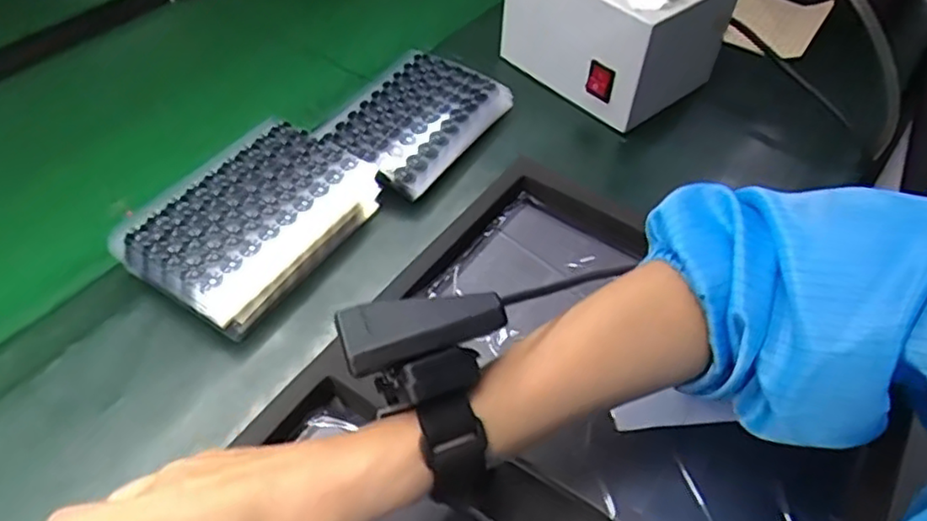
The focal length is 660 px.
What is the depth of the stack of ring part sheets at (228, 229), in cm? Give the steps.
Edges: (166, 294), (327, 142)
Physical size ~ 15.6 cm
Size in pixels = sqrt((327 - 166)**2 + (294 - 142)**2) = 221 px
Distance = focal length * physical size / size in pixels = 660 * 15.6 / 221 = 46.6 cm
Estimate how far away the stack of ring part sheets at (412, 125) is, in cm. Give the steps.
Edges: (385, 182), (492, 78)
Physical size ~ 12.5 cm
Size in pixels = sqrt((492 - 385)**2 + (182 - 78)**2) = 149 px
Distance = focal length * physical size / size in pixels = 660 * 12.5 / 149 = 55.4 cm
